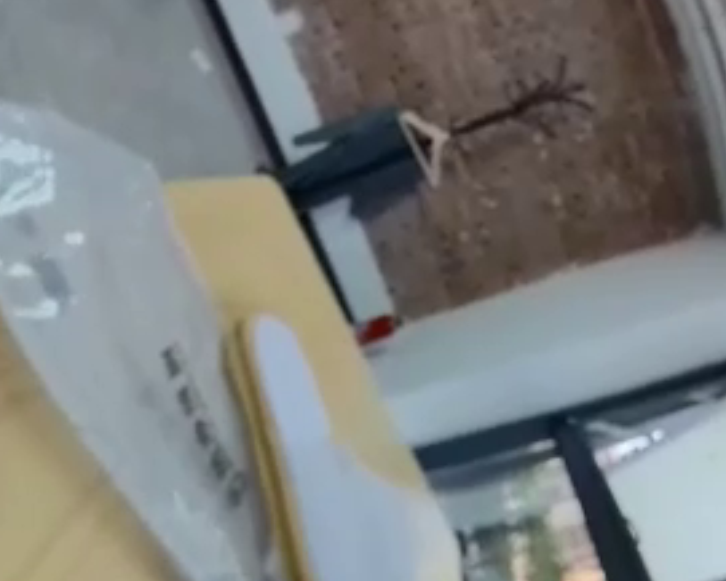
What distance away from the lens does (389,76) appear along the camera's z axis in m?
2.564

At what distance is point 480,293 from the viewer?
8.948 ft

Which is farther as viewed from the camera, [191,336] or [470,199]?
[470,199]

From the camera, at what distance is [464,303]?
276.5 cm

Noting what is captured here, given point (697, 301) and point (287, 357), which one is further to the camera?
point (697, 301)

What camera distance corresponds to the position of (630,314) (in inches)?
59.08

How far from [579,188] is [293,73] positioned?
1.991 meters

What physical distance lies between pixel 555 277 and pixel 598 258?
0.325 metres

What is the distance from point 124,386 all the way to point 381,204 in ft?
8.691

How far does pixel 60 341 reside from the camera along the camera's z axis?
0.493 ft

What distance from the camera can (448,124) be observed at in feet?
8.383

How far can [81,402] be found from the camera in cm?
14.7

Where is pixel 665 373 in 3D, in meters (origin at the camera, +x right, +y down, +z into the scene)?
(1.243, 0.278, 1.376)

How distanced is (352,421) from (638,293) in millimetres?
1838

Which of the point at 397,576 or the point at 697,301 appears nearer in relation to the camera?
the point at 397,576

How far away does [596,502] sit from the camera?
1008mm

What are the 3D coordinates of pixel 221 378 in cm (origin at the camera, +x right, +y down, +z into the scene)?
(-9.2, 5.4, 24.7)
